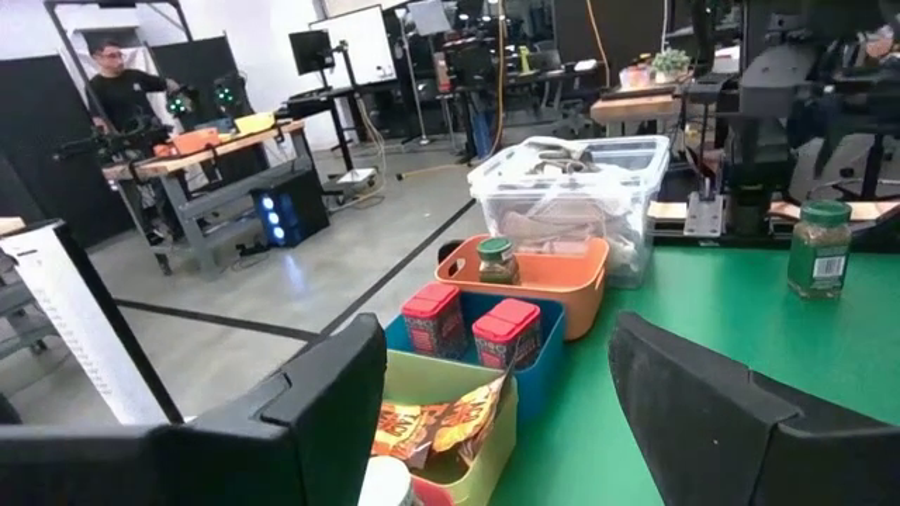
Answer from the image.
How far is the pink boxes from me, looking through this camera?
Roughly 17.3 inches.
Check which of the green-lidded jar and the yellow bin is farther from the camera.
The green-lidded jar lies farther out.
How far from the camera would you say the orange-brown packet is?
It's roughly 16.0 inches from the lens.
